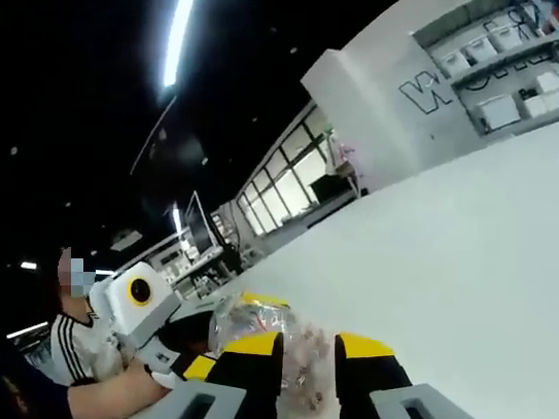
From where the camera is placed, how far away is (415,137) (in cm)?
206.8

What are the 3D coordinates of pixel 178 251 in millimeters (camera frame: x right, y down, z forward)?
(-2809, 1083, 5489)

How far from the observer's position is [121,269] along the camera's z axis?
4.29m

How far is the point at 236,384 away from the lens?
2.26 inches

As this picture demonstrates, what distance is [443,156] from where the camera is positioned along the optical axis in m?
1.91

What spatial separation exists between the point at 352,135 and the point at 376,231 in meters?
2.46

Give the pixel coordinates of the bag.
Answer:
[254, 319]

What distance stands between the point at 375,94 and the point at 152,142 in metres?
2.40

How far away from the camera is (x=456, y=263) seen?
0.15 meters

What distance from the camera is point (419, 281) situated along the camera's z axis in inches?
6.73

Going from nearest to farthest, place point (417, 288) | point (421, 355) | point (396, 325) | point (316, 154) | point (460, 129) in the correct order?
point (421, 355)
point (396, 325)
point (417, 288)
point (460, 129)
point (316, 154)

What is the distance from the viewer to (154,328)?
157mm

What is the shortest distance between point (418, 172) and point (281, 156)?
3.17 m

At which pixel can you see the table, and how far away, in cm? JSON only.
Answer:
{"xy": [476, 245], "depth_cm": 15.4}

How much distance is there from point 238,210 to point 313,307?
573.2 centimetres

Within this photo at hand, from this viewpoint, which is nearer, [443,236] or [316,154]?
[443,236]

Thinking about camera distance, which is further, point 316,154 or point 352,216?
point 316,154

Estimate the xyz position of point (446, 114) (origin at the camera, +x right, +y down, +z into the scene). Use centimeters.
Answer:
(176.6, -112.4, 171.4)

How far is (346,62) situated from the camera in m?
2.22
